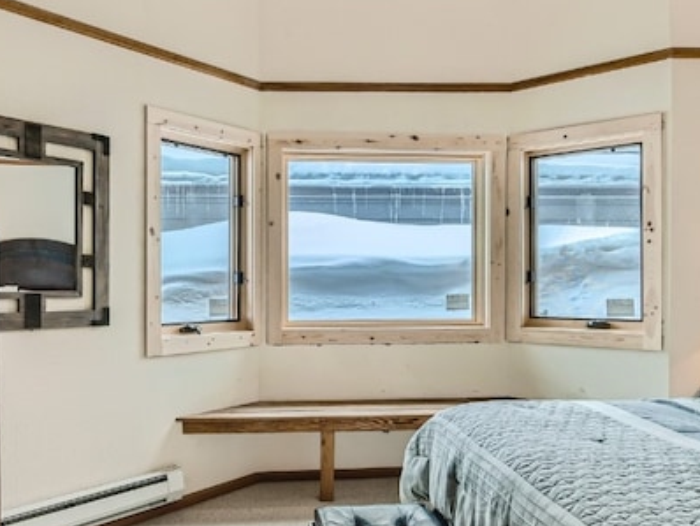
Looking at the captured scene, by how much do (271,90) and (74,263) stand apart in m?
1.72

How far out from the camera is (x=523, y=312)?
4.24 m

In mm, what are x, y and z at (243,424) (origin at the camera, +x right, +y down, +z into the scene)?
(-588, 890, 3516)

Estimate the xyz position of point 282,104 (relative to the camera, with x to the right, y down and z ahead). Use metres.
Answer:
(-0.43, -0.98, 4.09)

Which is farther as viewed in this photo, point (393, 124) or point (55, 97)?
point (393, 124)

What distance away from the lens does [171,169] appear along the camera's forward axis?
3683mm

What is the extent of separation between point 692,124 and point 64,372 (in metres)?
3.49

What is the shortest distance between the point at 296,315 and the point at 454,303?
1.04 meters

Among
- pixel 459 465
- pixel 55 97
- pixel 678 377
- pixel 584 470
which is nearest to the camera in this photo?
pixel 584 470

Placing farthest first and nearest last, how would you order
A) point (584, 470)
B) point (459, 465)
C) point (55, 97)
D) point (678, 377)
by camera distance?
point (678, 377)
point (55, 97)
point (459, 465)
point (584, 470)

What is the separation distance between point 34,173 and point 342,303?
204cm

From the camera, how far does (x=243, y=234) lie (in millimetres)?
3990

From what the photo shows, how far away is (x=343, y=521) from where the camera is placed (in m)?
2.14

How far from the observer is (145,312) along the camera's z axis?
11.0 feet

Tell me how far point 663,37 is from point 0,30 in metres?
3.35

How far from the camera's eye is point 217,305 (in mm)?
3931

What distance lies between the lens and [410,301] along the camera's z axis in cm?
430

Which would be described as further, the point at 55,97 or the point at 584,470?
the point at 55,97

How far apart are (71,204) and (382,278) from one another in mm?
2021

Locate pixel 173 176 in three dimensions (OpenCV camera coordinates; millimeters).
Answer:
(-1018, -493, 3695)

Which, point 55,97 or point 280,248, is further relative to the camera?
point 280,248

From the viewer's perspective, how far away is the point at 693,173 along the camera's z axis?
3.74 meters

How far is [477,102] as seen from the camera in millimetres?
4280
